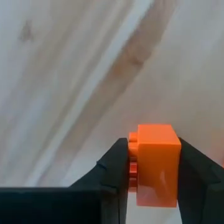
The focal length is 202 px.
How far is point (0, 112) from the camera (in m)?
0.12
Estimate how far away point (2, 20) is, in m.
0.11
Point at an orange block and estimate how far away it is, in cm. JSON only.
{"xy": [154, 163], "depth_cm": 8.7}
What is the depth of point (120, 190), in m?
0.07
